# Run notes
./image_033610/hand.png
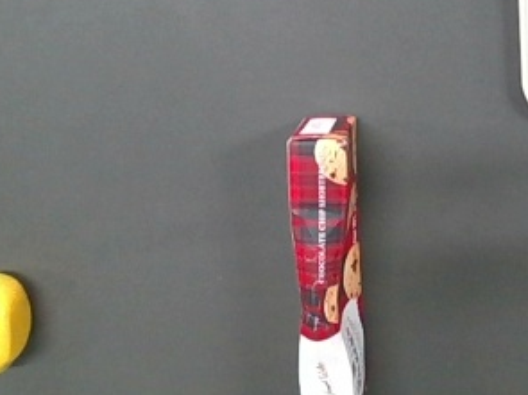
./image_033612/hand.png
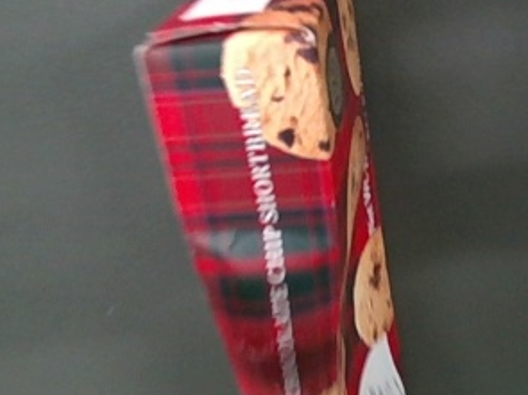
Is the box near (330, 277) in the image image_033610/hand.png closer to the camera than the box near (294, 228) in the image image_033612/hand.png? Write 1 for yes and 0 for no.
0
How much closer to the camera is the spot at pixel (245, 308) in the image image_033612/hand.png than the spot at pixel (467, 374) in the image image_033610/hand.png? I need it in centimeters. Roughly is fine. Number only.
41
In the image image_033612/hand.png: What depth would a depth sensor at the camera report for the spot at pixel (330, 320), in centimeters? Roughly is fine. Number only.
18
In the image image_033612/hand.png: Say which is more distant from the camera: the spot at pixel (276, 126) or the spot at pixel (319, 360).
spot at pixel (319, 360)
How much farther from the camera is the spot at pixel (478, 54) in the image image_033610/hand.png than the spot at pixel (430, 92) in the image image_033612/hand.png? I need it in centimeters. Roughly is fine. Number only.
27
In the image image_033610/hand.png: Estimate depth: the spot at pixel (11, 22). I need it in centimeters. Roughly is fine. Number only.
56
